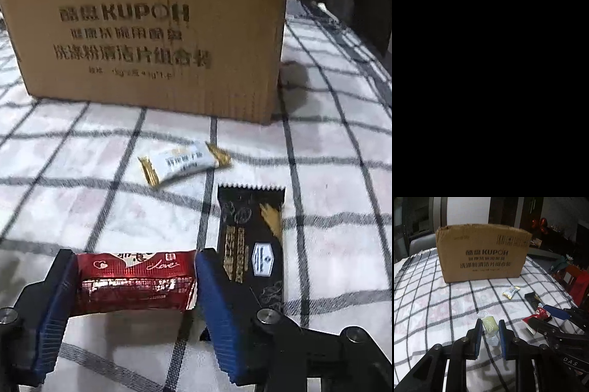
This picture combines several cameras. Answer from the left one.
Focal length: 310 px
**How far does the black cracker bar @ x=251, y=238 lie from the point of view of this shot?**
About 0.164m.

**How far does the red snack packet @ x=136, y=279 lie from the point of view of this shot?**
About 0.116m.

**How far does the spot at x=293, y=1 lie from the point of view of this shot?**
About 0.536m.

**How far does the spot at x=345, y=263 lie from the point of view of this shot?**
About 0.163m.

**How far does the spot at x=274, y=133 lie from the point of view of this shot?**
About 0.237m.

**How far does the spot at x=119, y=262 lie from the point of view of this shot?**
About 0.120m.

